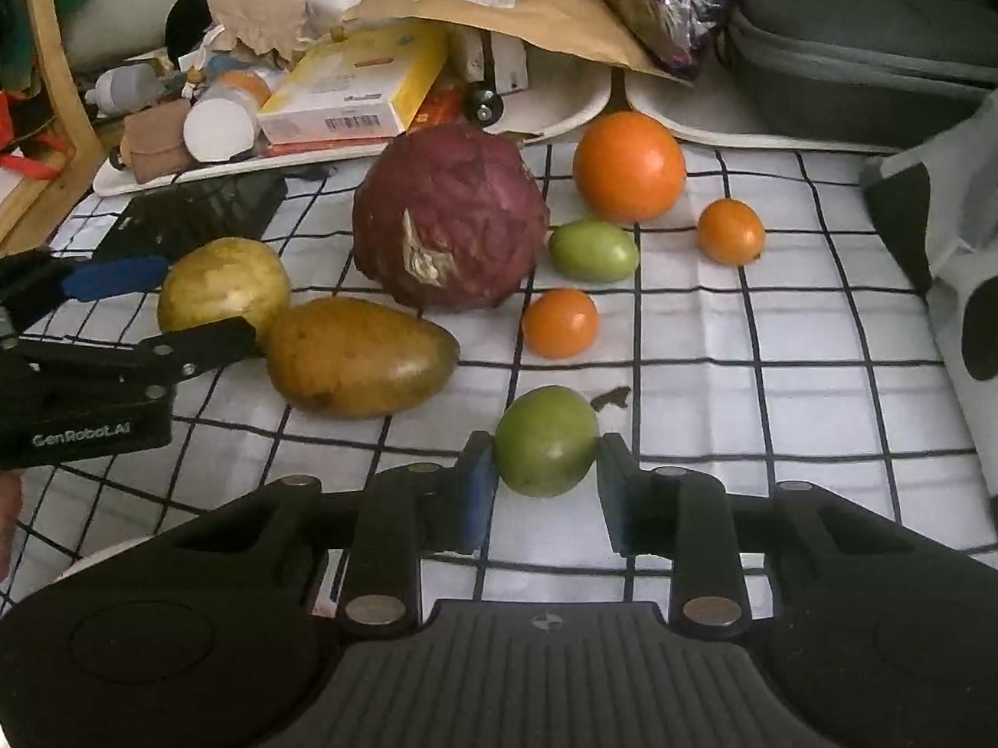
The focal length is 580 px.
Width across the cabbage, please.

74 mm, roughly.

What's the distance between the yellow fruit located at x=224, y=284 and the tray located at x=171, y=174?

Around 207 mm.

How do the white checked cloth and the tray compare, which is closer to the camera?

the white checked cloth

